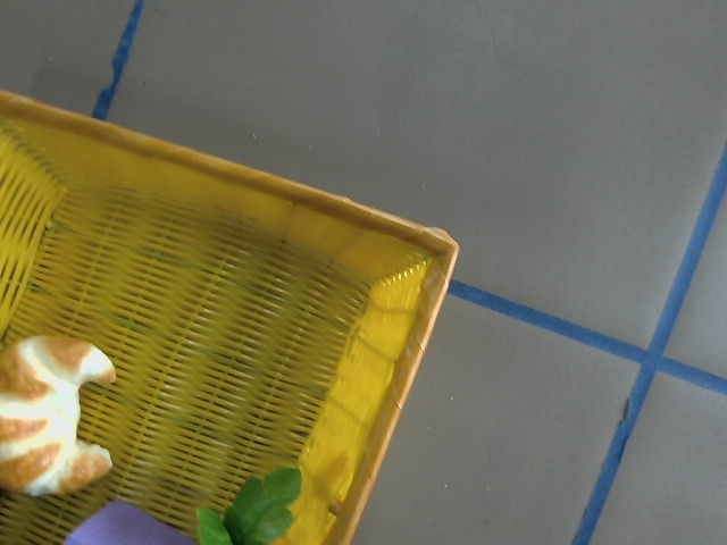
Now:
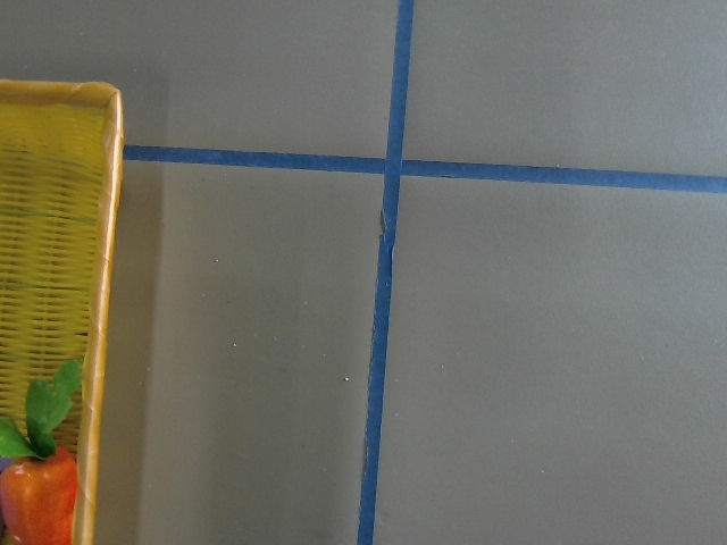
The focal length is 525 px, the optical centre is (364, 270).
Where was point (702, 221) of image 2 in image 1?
out of view
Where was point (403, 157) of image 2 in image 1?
[665, 354]
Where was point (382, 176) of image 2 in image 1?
[638, 366]
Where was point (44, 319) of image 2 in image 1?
[264, 409]
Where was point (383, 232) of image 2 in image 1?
[623, 419]
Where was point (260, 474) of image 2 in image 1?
out of view
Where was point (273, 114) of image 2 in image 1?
[549, 272]
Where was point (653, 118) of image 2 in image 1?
out of view
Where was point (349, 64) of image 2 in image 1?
[638, 247]
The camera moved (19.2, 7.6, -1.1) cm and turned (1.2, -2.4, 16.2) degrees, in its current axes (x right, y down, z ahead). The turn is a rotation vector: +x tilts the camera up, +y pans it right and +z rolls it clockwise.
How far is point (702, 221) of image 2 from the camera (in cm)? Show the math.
Match in image 1: out of view, so can't triangulate
Estimated depth ≈ 32.8 cm
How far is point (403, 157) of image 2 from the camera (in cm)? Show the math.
Match in image 1: (665, 354)
Lens distortion: small
With the camera's turn undone = (665, 354) rotated by (-1.2, 2.4, -16.2) degrees = (709, 274)
Shift in x = 709 - 403 = 306 px
Pixels from centre = 709 - 364 = 345 px
Depth = (focal length · move right - pixels from centre · move ahead) / shift = (525 · 19.2 - 345 · (-1.1)) / 306 = (10080 - (-379.5)) / 306 = 10459.5 / 306 = 34.2 cm
